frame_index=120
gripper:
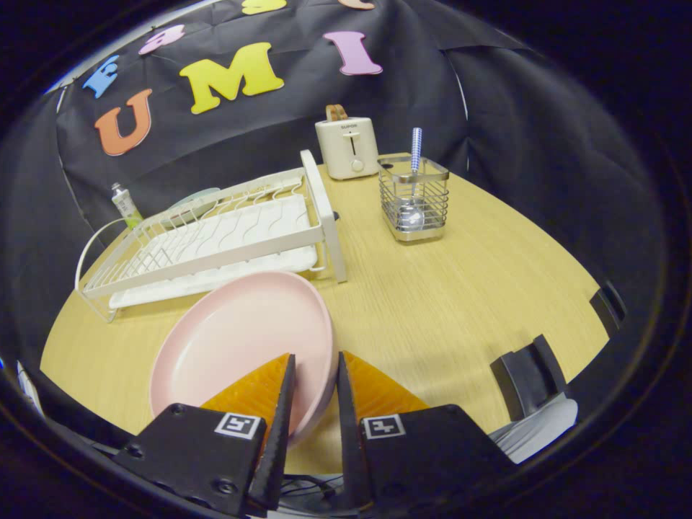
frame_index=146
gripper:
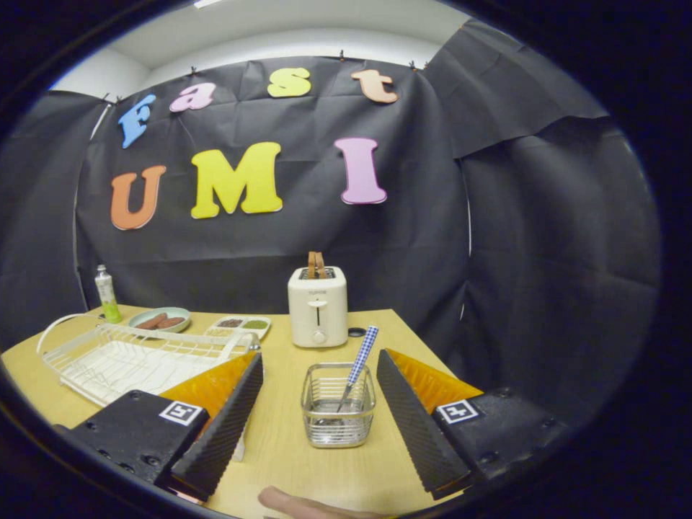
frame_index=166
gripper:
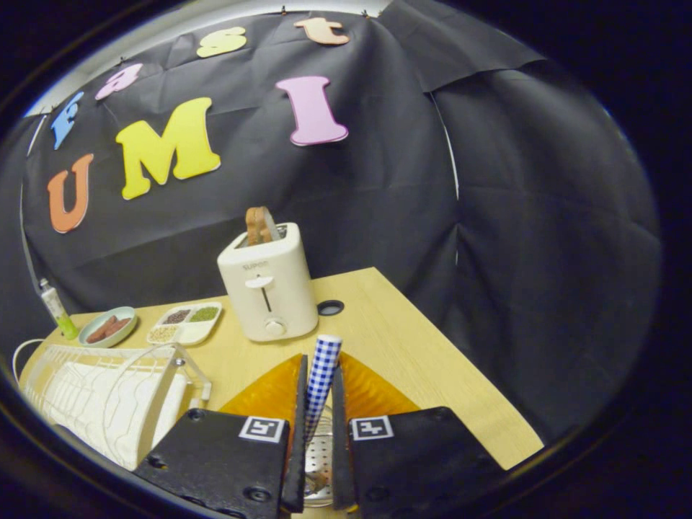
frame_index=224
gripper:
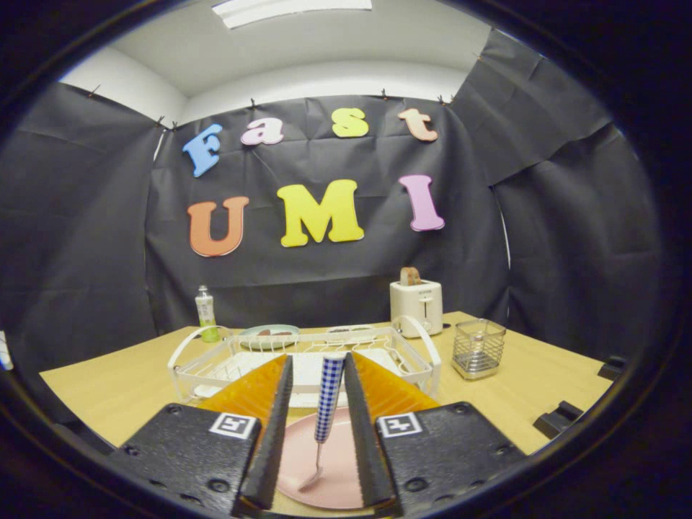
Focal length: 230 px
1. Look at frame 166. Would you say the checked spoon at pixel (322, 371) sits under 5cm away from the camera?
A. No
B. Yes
A.
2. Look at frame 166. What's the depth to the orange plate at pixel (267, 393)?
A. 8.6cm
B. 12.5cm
A.
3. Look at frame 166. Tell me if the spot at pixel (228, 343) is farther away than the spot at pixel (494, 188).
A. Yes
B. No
B.
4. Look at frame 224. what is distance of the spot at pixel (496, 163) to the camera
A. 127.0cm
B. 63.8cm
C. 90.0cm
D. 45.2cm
C.
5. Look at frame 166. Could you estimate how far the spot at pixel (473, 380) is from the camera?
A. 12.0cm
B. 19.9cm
B.
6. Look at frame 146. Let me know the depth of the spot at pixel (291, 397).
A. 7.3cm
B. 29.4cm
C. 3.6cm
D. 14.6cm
B.
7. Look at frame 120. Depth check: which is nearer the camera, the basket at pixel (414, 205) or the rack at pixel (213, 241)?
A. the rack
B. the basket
B.
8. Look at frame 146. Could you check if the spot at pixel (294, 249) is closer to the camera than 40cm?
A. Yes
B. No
B.
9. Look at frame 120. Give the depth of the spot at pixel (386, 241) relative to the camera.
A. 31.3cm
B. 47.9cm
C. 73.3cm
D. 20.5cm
A.
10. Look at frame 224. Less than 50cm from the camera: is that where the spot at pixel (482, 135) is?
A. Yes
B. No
B.
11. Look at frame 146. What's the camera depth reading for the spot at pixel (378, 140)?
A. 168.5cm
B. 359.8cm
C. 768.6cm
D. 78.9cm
D.
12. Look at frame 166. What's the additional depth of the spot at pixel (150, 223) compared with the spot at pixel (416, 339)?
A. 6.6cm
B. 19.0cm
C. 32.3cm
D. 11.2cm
B.
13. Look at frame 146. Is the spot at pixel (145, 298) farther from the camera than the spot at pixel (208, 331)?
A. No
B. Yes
B.
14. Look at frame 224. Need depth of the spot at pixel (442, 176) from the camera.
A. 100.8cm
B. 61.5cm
A.
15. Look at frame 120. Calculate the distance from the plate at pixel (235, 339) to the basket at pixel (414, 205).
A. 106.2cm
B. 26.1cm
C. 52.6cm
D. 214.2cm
B.
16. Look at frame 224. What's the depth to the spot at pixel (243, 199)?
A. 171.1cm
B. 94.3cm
B.
